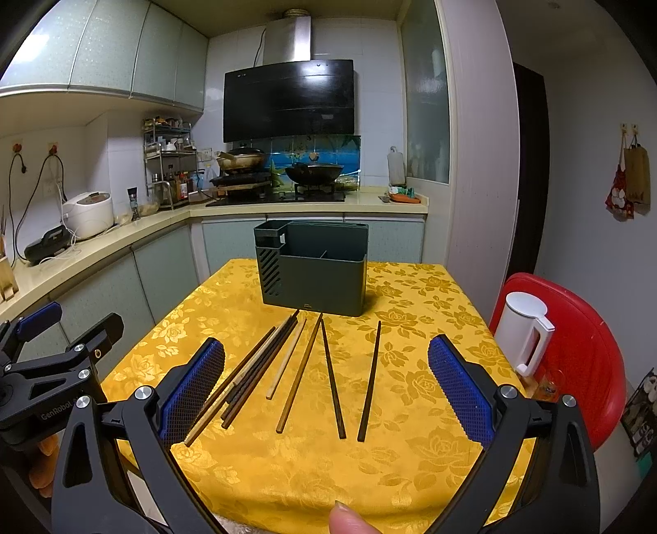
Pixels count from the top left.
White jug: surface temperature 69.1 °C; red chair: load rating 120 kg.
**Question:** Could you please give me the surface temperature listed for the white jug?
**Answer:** 69.1 °C

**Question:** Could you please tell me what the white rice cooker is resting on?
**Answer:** The white rice cooker is on the countertop along the left side of the kitchen.

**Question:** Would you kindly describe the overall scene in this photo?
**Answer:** This is a kitchen with pale grey-green cabinets, a light countertop and a gas stove beneath a black range hood. In the foreground, a table with a yellow floral cloth holds a dark green caddy and a scattering of chopsticks, with a red chair and a white jug to the right. Black gripper parts with blue textured pads reach in from the lower edges.

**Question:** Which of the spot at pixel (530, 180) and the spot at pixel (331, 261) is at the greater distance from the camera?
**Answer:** the spot at pixel (530, 180)

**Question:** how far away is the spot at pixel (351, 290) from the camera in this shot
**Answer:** 457 mm

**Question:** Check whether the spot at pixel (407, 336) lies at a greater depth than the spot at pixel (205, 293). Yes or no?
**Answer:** no

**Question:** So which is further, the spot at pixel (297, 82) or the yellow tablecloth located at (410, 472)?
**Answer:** the spot at pixel (297, 82)

